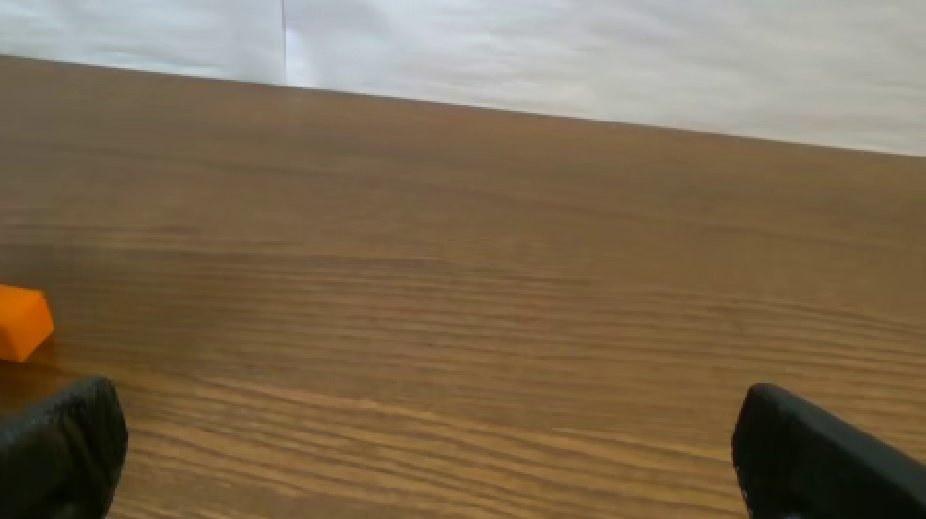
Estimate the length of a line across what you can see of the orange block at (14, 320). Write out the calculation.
Actual span ≈ 3.5 cm
Edge pixels: (8, 358), (20, 289)
Span in pixels = sqrt((20 - 8)^2 + (358 - 289)^2) = 70 px
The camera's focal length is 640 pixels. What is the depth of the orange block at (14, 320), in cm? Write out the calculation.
Depth = focal length * actual span / span in pixels = 640 * 3.5 / 70 = 32.0 cm
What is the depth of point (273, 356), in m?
0.334
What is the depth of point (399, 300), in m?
0.378
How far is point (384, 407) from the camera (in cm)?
31.1
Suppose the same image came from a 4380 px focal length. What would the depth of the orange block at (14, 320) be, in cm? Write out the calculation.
Depth = focal length * actual span / span in pixels = 4380 * 3.5 / 70 = 219.0 cm
